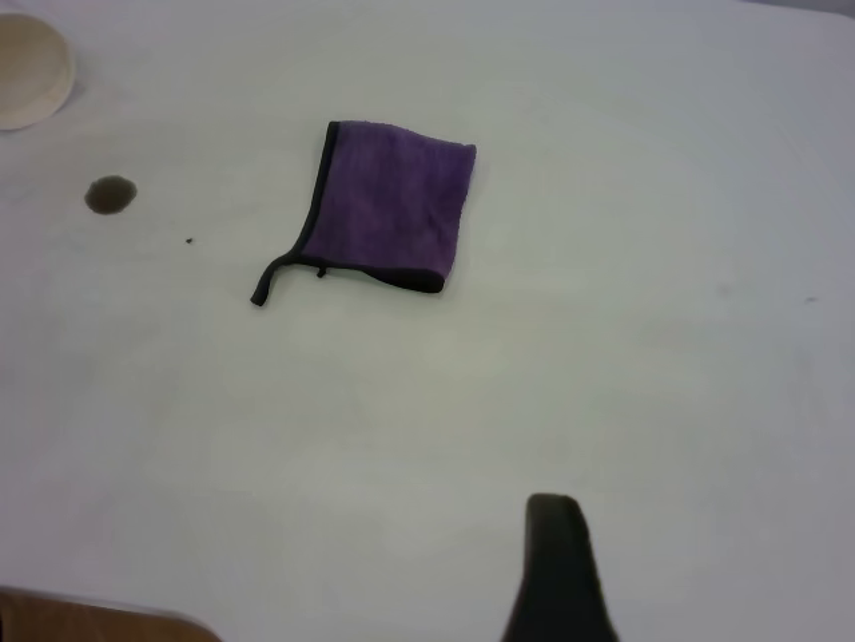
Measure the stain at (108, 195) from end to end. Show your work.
Actual span ≈ 3.1 cm
Endpoints: (94, 210), (124, 180)
Apparent span = sqrt((124 - 94)^2 + (210 - 180)^2) = 42 px
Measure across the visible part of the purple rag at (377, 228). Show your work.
Actual span ≈ 10.6 cm
Endpoints: (310, 211), (455, 248)
Apparent span = sqrt((455 - 310)^2 + (248 - 211)^2) = 150 px
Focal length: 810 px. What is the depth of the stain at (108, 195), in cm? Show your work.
Distance = focal length * actual span / apparent span = 810 * 3.1 / 42 = 59.8 cm
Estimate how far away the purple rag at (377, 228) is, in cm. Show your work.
Distance = focal length * actual span / apparent span = 810 * 10.6 / 150 = 57.2 cm
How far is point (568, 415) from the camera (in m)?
0.51
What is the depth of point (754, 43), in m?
0.69
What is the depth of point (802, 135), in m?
0.64
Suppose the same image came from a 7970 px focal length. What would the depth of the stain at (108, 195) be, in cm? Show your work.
Distance = focal length * actual span / apparent span = 7970 * 3.1 / 42 = 588.3 cm
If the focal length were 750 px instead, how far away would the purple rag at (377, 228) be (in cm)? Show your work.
Distance = focal length * actual span / apparent span = 750 * 10.6 / 150 = 53.0 cm
